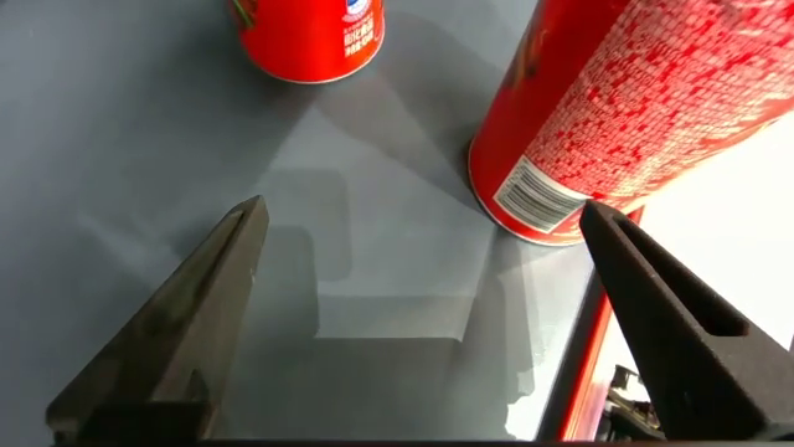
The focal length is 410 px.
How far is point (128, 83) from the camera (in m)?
0.179
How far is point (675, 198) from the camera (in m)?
0.177
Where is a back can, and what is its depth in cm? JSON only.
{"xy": [310, 36], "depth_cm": 15.9}
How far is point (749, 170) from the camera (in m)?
0.187
